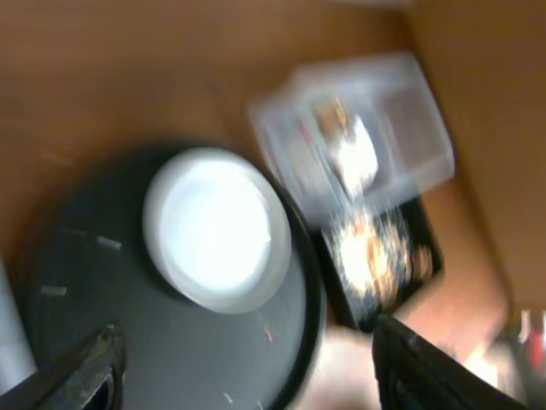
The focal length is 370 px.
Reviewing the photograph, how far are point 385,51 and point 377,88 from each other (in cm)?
26.2

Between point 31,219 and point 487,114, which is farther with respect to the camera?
point 487,114

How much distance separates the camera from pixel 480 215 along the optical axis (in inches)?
36.78

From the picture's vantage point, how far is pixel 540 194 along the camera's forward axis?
0.833 meters

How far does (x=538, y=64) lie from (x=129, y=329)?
0.907 meters

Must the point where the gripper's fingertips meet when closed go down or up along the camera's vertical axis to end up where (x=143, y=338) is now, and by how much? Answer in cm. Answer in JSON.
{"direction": "down", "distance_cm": 10.9}

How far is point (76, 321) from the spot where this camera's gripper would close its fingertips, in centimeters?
32.6

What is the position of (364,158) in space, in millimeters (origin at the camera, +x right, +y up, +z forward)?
(167, 85, 690)

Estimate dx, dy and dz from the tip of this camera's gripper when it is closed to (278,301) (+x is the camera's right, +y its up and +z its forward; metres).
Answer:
(0.012, -0.098, 0.412)

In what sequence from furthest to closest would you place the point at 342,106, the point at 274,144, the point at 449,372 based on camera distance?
the point at 342,106, the point at 274,144, the point at 449,372

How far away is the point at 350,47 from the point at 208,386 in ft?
2.302

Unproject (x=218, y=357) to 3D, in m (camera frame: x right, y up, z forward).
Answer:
(-0.065, -0.180, 0.434)

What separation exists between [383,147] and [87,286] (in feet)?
1.972

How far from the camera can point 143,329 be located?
388 millimetres

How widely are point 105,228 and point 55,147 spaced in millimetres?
100

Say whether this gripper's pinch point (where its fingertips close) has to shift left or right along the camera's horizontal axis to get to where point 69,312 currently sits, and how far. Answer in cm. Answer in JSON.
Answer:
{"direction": "left", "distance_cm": 19.2}

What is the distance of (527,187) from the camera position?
0.849 meters

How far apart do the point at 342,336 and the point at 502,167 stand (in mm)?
593

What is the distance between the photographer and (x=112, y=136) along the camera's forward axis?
420 millimetres

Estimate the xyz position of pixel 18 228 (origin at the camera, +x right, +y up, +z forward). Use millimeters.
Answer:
(-245, -22, 340)

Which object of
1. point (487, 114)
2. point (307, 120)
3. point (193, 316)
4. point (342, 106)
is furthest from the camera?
point (487, 114)

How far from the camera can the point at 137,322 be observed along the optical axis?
38.5cm

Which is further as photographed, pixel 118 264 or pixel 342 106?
pixel 342 106

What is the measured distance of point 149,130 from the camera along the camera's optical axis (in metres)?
0.453

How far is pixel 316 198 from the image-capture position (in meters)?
0.596

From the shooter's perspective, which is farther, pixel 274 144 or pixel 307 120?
pixel 307 120

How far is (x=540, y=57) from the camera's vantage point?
30.57 inches
